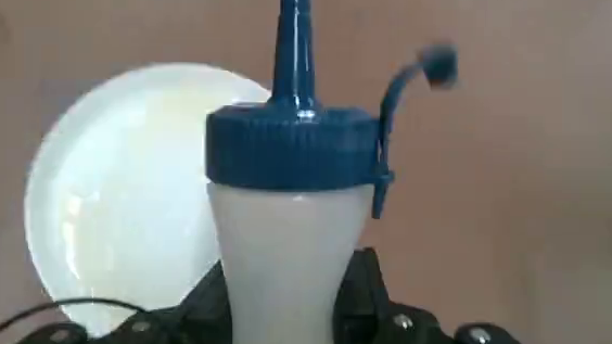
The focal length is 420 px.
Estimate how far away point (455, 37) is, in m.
0.464
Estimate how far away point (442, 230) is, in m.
0.363
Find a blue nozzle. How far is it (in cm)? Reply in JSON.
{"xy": [293, 72], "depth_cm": 11.8}
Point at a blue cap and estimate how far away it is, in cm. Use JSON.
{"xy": [289, 142], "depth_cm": 10.3}
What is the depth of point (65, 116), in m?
0.248
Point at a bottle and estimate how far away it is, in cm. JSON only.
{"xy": [298, 172], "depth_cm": 10.3}
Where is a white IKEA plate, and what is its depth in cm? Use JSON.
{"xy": [119, 226], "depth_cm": 24.6}
